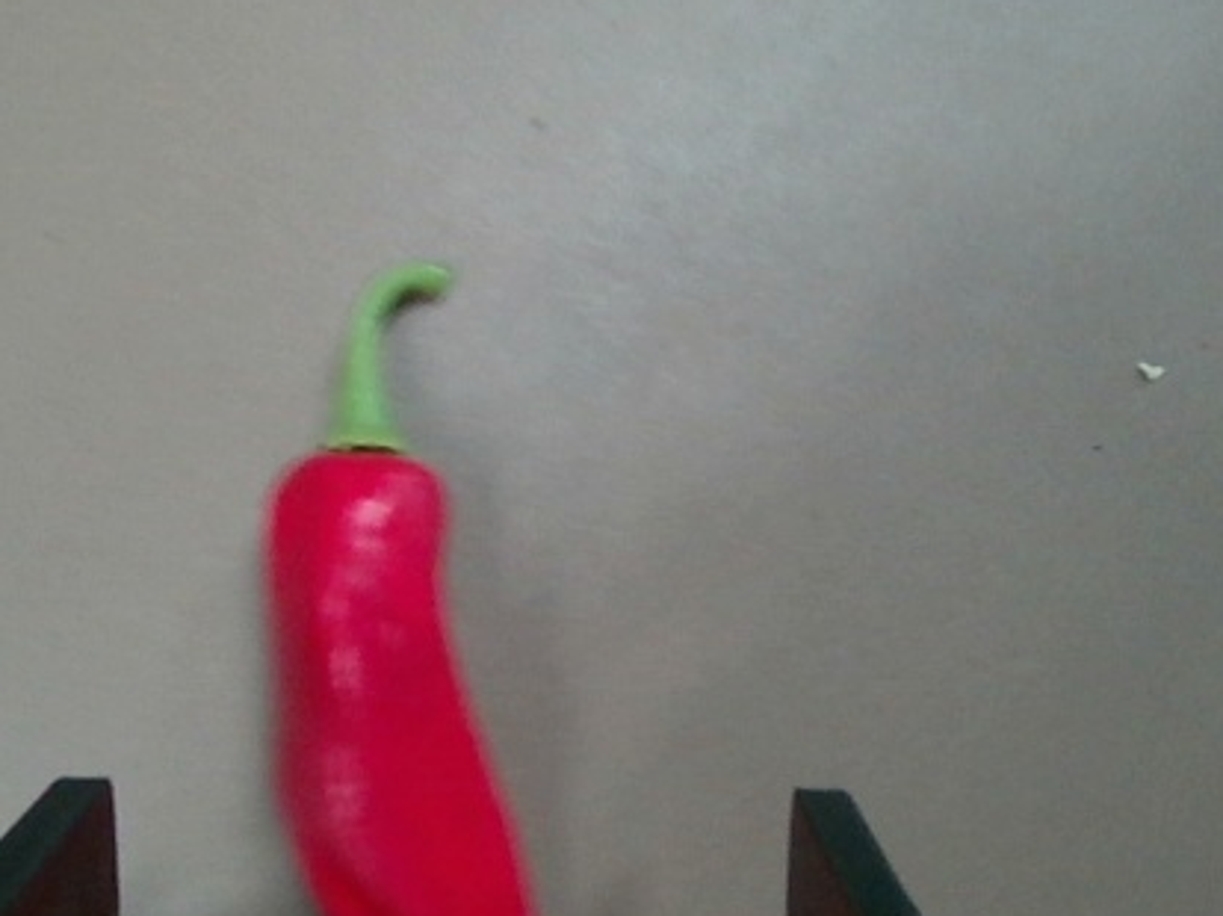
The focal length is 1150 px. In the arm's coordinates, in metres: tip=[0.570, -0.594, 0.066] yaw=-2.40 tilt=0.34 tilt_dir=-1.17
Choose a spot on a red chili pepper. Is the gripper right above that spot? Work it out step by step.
Red chili pepper: at (388, 787)
Spot straight below the gripper: (444, 828)
Gap right in the picture ~ -0.010 m
Gap up in the picture ~ 0.007 m
Picture right, in the arm's axes = (cos(yaw), sin(yaw)) = (cos(-2.40), sin(-2.40)) = (-0.737, -0.675)
Picture up, in the arm's axes = (-sin(yaw), cos(yaw)) = (0.675, -0.737)
Move = gap right * picture right + gap up * picture up = -0.010 * (-0.737, -0.675) + 0.007 * (0.675, -0.737) = (0.012, 0.002) m
New position = tip + move = (0.570, -0.594) + (0.012, 0.002) = (0.582, -0.592) m
Distance to move = sqrt(0.012**2 + 0.002**2) = 0.012 m
Lined up (within 0.02 m)? 0.012 < 0.02, so yes
